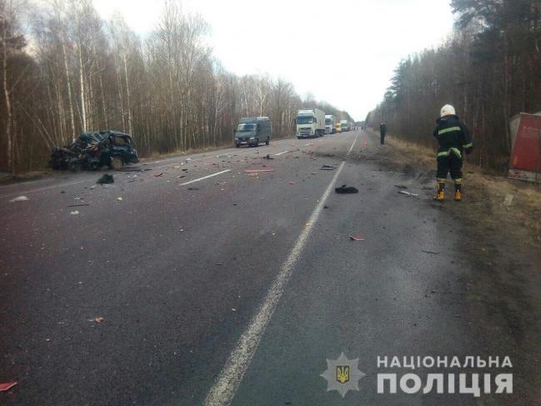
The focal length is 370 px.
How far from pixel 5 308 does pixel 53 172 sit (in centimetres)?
1434

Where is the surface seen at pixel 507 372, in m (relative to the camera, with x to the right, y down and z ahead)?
(1.73, 1.24, 2.71)

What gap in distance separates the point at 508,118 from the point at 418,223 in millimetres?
15990

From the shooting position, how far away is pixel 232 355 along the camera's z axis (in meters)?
2.84

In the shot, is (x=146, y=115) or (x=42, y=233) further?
(x=146, y=115)

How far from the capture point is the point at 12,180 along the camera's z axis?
14.2 metres

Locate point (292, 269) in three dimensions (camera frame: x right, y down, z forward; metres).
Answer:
(0.27, 0.82, 4.54)

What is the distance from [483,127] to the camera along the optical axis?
20407 mm

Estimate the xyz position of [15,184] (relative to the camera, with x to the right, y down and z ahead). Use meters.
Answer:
(-8.78, -0.63, 12.76)

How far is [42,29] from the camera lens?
25004mm

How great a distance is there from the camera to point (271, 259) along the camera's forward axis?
4910 millimetres

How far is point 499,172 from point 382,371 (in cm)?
1650

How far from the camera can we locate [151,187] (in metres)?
10.8

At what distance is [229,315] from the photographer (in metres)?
3.45

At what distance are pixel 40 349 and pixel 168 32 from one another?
36275mm

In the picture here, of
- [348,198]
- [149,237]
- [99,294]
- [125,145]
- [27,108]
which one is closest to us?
[99,294]

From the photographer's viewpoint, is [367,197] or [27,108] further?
[27,108]

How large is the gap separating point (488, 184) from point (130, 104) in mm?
33625

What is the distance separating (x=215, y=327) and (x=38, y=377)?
4.33ft

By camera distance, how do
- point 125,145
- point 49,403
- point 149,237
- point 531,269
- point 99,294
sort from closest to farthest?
1. point 49,403
2. point 99,294
3. point 531,269
4. point 149,237
5. point 125,145

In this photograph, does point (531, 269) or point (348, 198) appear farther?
point (348, 198)

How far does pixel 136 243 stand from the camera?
220 inches

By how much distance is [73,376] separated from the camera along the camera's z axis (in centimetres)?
260
